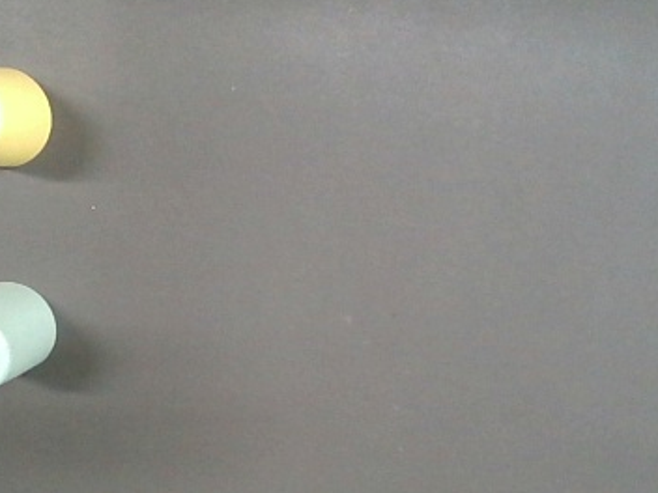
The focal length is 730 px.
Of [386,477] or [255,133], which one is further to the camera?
[386,477]

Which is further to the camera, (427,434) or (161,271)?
(427,434)

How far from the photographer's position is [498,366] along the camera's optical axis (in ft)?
2.015

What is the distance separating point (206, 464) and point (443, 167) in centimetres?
31.3

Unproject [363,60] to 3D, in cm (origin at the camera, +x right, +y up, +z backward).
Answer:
(2.5, 14.1, -56.6)

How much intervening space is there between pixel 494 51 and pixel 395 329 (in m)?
0.229

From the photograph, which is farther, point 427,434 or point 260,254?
point 427,434

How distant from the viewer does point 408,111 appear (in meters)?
0.575

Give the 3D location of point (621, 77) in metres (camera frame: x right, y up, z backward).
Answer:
(0.222, 0.129, -0.590)

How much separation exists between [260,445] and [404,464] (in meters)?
0.124

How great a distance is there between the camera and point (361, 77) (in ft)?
1.862

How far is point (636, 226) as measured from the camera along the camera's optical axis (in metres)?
0.609

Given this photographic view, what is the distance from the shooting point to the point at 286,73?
22.08 inches

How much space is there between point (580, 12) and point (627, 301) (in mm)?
232

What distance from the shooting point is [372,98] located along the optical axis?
571 millimetres

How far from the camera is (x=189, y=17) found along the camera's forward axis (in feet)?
1.794

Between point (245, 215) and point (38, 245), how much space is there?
16.8 cm

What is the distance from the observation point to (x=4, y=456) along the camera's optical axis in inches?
22.82

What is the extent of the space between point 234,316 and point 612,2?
0.376 m

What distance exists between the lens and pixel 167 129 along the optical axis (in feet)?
1.827

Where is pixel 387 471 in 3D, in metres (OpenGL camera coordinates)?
(0.050, -0.193, -0.618)
